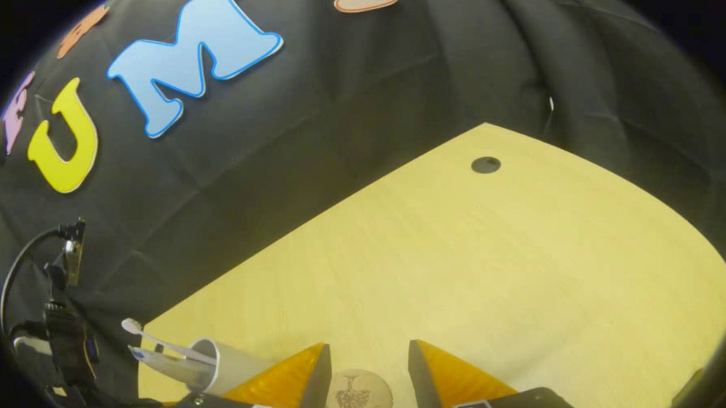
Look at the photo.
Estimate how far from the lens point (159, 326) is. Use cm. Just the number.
47.4
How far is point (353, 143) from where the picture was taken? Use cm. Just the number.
56.3
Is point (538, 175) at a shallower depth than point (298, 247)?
yep
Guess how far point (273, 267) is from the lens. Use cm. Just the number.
47.0
